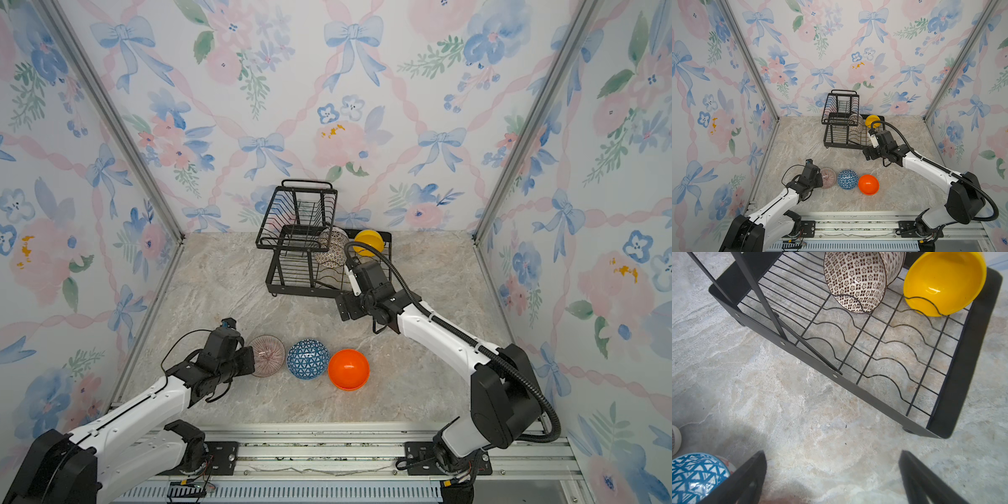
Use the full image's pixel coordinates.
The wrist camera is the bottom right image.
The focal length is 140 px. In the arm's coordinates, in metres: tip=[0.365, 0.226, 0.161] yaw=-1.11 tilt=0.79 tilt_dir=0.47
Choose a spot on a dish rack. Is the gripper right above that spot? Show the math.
Dish rack: pixel (948, 405)
Where the gripper would land: (832, 440)
Offset right in the image ≈ 0.163 m
Offset up in the image ≈ 0.044 m
Image right, in the arm's axes = (cos(yaw), sin(yaw)) = (cos(-1.11), sin(-1.11)) = (0.445, -0.896)
Image up, in the arm's axes = (-sin(yaw), cos(yaw)) = (0.896, 0.445)
Move = offset right × image right + offset up × image up = 0.163 × (0.445, -0.896) + 0.044 × (0.896, 0.445) = (0.112, -0.126) m
Goal = tip + move = (0.365, 0.226) + (0.112, -0.126) = (0.477, 0.100) m
Distance to move = √(0.112² + (-0.126)²) = 0.169 m
Lined up (within 0.02 m)? 0.169 ≥ 0.02, so no
